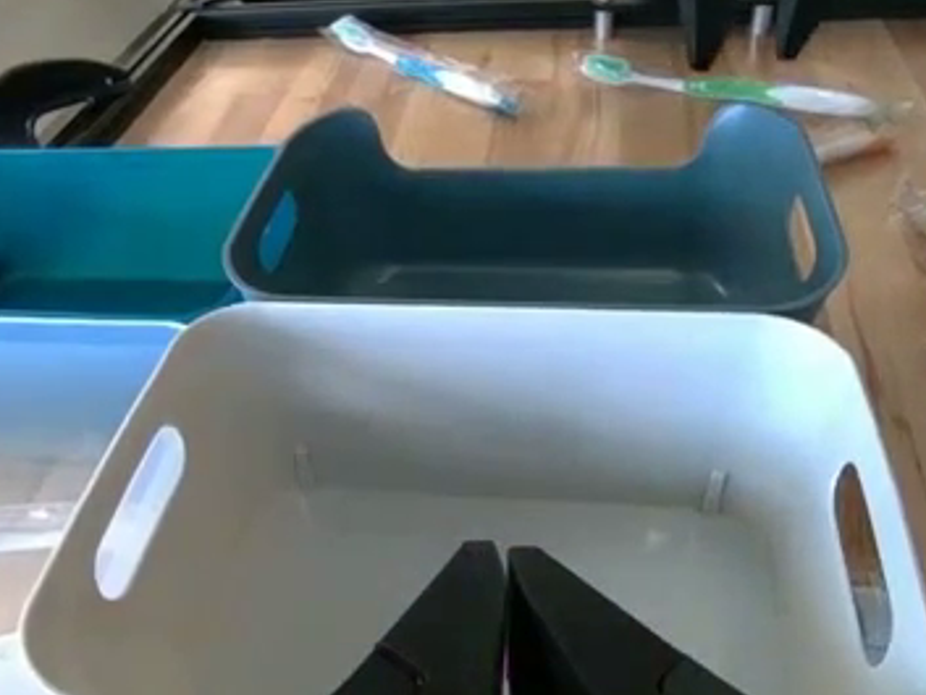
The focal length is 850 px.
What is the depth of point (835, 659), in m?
0.236
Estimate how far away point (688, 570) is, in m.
0.282
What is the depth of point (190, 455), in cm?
26.7
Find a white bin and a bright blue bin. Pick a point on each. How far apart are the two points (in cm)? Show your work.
White bin: at (352, 434), depth ~ 30.2 cm
Bright blue bin: at (80, 232), depth ~ 43.0 cm
Difference across the image ~ 18.3 cm
Depth difference = 43.0 - 30.2 = 12.8 cm
Distance = sqrt(difference across the image**2 + depth difference**2) = sqrt(18.3**2 + 12.8**2) = 22.3 cm
